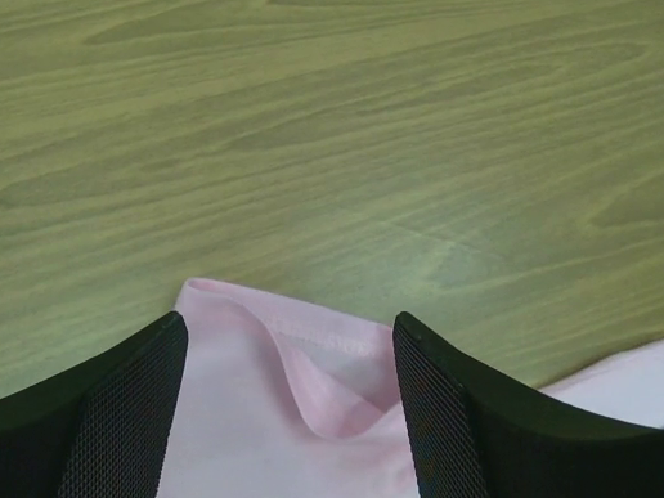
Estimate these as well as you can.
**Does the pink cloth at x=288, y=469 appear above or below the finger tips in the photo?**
below

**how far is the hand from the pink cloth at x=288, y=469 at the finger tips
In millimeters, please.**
121

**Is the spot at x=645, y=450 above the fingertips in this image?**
no

